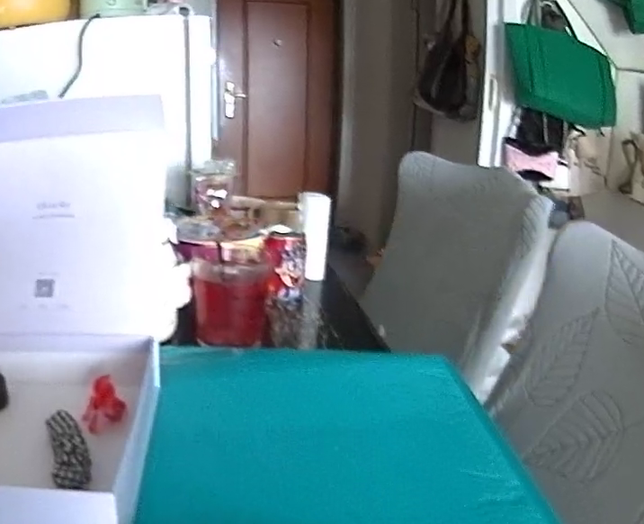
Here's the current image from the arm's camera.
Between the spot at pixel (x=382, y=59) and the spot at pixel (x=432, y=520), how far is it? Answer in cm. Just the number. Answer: 332.4
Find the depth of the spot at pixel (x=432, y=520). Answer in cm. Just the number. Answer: 36.8
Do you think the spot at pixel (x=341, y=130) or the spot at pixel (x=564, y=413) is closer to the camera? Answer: spot at pixel (x=564, y=413)
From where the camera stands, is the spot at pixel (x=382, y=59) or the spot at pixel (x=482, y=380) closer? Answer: spot at pixel (x=482, y=380)
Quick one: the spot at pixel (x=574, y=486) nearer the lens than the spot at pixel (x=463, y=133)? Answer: Yes
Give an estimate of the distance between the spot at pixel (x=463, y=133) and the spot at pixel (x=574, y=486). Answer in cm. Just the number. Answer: 192.2
